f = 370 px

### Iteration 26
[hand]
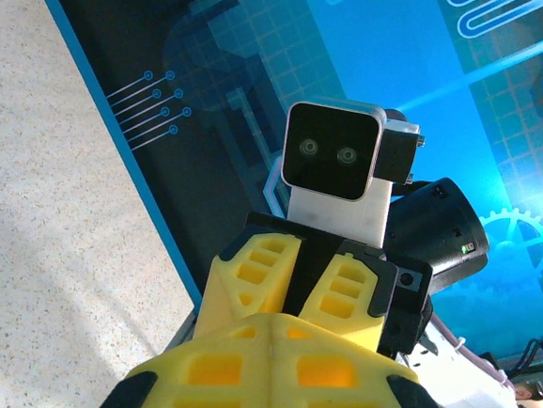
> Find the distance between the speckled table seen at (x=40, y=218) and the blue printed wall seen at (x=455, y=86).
25.6 in.

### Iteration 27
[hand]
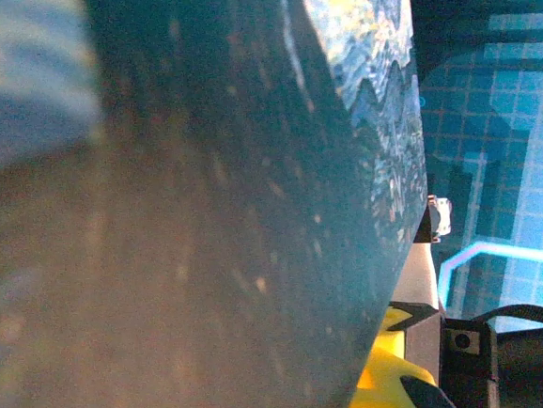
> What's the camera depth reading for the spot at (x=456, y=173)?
24.0 in.
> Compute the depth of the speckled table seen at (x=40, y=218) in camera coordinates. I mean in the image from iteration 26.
16.9 in.
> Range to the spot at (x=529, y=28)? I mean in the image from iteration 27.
21.9 in.
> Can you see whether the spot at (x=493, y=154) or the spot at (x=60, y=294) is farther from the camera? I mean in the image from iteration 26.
The spot at (x=493, y=154).
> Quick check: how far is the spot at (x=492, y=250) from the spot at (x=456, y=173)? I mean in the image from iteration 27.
5.5 in.
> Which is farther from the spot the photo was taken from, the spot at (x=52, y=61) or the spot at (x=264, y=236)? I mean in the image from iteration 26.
The spot at (x=52, y=61).
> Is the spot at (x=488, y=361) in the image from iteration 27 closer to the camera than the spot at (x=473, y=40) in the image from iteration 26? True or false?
True.
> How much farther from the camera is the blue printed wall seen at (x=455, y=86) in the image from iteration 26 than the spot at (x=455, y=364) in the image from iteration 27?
17.9 in.
